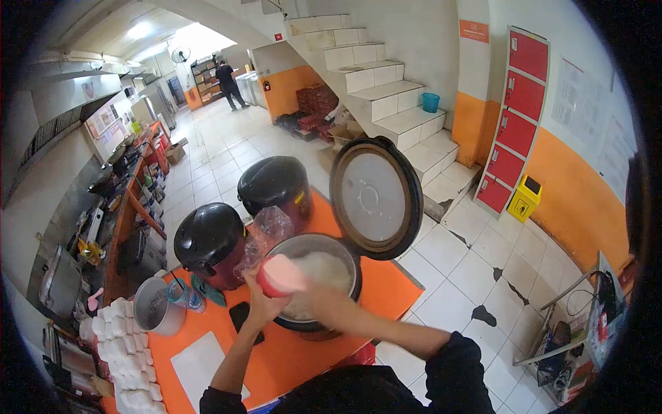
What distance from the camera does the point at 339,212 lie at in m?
0.543

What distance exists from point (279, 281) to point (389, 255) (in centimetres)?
23.2

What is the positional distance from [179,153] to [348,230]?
4.521 meters

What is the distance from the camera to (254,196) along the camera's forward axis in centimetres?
69.2

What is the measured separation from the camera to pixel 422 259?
1542mm

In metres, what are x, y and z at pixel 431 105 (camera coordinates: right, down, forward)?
(1.247, -1.118, 1.916)

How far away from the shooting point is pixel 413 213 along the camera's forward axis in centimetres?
34.6

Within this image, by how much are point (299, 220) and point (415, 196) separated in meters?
0.468

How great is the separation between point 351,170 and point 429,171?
1549 millimetres

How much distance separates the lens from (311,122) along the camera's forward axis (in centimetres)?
309.1

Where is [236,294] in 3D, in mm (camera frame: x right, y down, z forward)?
(-291, 313, 667)

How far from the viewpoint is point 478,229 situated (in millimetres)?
1590

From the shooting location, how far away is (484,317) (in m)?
1.039

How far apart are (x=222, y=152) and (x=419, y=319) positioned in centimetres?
373.9

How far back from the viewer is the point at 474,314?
3.614 ft

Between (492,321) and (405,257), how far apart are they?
0.943 meters

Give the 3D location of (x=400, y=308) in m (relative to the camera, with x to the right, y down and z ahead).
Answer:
(0.272, 0.343, 0.610)

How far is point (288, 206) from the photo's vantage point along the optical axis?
0.725 meters
